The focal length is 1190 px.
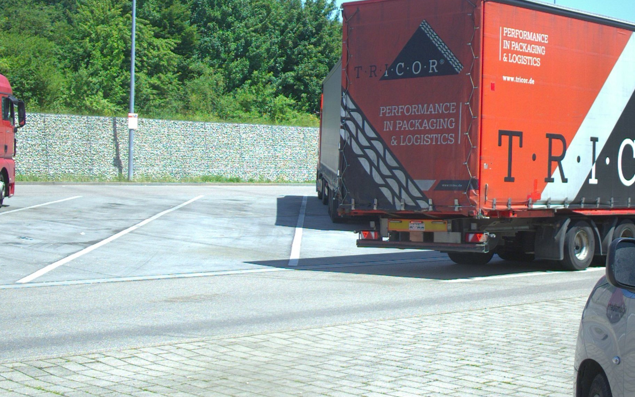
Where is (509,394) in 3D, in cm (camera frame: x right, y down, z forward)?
(124, 125, 765)

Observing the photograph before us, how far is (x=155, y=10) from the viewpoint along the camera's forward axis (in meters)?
54.6

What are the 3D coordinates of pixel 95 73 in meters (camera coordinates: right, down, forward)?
(-9.33, -5.22, 49.99)

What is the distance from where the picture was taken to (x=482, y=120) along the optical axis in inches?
636

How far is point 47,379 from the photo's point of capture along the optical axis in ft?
25.4

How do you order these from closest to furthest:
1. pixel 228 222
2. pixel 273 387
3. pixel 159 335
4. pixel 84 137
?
1. pixel 273 387
2. pixel 159 335
3. pixel 228 222
4. pixel 84 137

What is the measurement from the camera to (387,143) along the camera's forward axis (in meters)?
17.1

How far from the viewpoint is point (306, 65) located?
60.0 meters

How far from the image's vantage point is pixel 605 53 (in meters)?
18.4

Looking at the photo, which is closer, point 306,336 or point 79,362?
point 79,362

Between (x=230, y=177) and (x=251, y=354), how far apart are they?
1673 inches

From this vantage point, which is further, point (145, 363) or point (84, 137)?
point (84, 137)

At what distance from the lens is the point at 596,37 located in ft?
59.9

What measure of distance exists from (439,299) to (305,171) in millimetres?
41450

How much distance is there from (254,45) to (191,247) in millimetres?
37334

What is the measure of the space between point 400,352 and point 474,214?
23.5ft

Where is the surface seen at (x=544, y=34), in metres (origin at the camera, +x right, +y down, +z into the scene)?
(3.29, -2.36, 17.19)

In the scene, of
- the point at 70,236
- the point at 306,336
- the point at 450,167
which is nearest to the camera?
the point at 306,336

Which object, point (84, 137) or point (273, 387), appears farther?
point (84, 137)

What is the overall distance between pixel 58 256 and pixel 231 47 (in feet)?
125

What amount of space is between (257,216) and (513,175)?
45.7 ft

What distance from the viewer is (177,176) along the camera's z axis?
4982 centimetres

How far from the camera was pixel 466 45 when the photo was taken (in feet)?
53.4
